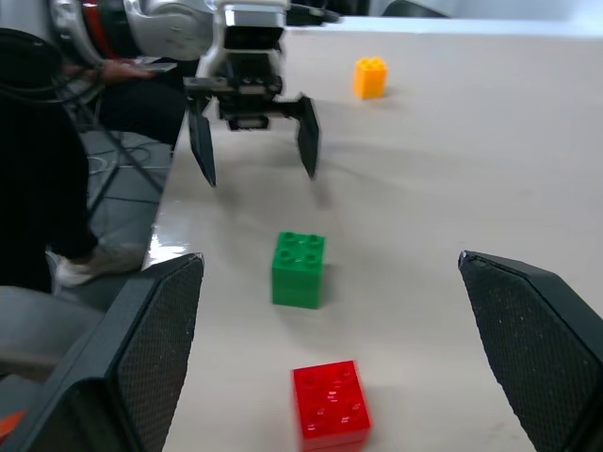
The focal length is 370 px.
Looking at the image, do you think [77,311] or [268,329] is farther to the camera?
[77,311]

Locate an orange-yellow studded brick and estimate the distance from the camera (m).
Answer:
(371, 78), 0.451 m

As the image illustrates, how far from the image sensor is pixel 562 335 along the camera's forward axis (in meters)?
0.064

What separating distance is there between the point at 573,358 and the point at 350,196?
0.268 meters

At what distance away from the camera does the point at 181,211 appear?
0.994 feet

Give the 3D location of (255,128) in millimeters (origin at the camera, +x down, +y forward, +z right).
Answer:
(-87, 331, -40)

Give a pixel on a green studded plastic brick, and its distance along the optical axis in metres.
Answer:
(299,268), 0.214 metres

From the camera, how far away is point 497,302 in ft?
0.275

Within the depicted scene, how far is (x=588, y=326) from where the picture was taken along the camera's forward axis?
0.063 metres

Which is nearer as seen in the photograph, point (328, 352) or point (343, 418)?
point (343, 418)

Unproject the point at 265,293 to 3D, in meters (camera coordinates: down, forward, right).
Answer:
(0.044, 0.248, -0.024)

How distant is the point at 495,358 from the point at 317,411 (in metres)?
0.093

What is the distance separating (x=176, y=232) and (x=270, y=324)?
110mm

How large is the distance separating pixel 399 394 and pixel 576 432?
5.79 inches

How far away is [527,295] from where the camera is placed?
2.89 inches

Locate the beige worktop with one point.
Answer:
(452, 188)

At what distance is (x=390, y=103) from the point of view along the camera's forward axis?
46.5cm

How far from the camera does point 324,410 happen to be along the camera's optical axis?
156 mm

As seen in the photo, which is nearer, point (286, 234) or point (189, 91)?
point (286, 234)

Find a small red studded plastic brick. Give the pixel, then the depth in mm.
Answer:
(328, 404), 158 mm

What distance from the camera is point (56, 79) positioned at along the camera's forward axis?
1.130ft
